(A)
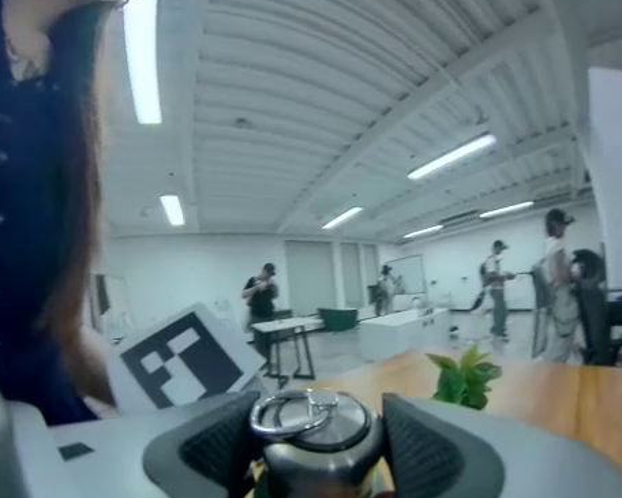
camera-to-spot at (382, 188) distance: 4.00 m
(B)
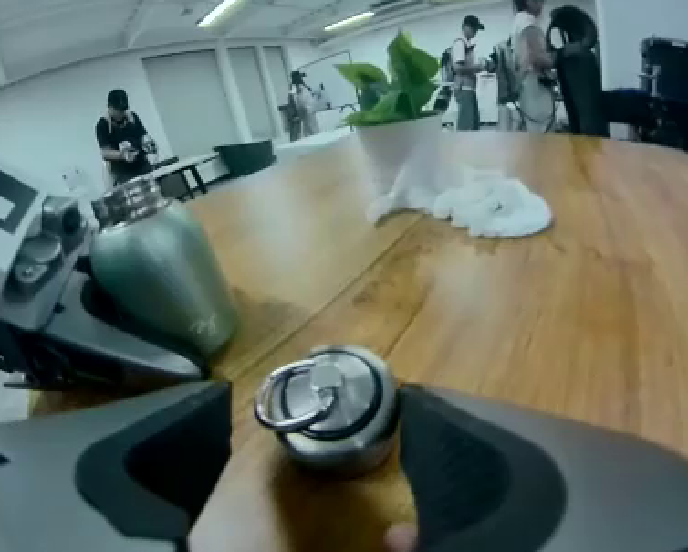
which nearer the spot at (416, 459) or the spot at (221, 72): the spot at (416, 459)
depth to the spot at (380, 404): 0.09 m
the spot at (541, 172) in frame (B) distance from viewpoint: 0.36 m
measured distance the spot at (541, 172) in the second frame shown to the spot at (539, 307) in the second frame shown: 0.31 m
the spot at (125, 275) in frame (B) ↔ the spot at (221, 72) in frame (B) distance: 5.78 m
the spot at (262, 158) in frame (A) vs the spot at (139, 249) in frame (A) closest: the spot at (262, 158) in frame (A)
